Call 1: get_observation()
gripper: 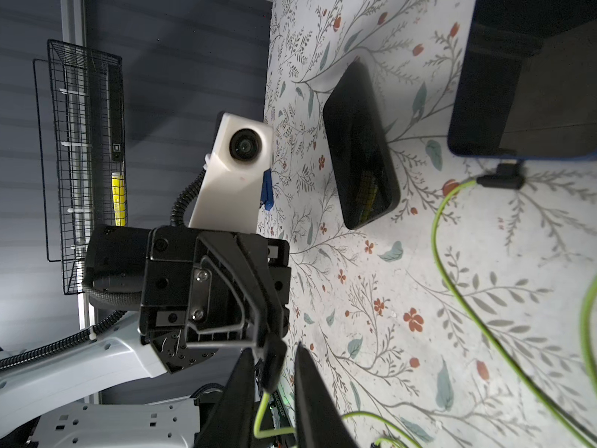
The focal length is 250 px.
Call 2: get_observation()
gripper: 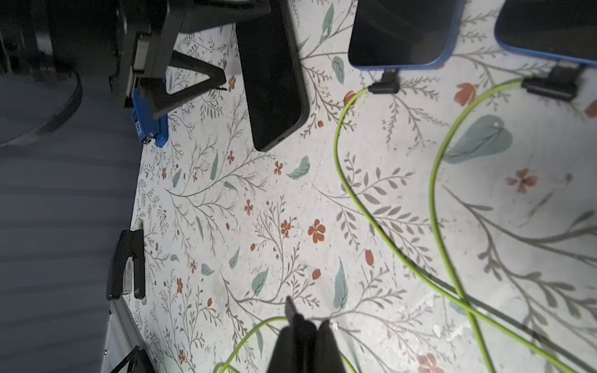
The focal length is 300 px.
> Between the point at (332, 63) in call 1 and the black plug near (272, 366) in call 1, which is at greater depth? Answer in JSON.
{"result": "point at (332, 63) in call 1"}
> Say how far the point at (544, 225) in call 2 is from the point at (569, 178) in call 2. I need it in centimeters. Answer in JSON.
{"result_cm": 2.1}
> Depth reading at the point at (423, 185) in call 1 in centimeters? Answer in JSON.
{"result_cm": 19.2}
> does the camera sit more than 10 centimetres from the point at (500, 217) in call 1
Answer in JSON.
{"result": true}
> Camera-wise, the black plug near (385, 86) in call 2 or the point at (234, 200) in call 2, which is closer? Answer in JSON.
{"result": "black plug near (385, 86) in call 2"}
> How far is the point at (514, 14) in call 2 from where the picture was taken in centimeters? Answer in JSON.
{"result_cm": 13.3}
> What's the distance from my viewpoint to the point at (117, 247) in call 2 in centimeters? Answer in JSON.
{"result_cm": 48.4}
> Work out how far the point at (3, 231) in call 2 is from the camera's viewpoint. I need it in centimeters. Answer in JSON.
{"result_cm": 49.9}
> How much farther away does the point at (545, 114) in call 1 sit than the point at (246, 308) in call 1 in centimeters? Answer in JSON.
{"result_cm": 2.1}
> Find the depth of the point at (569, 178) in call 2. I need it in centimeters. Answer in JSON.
{"result_cm": 12.1}
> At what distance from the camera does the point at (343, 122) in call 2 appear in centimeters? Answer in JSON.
{"result_cm": 21.5}
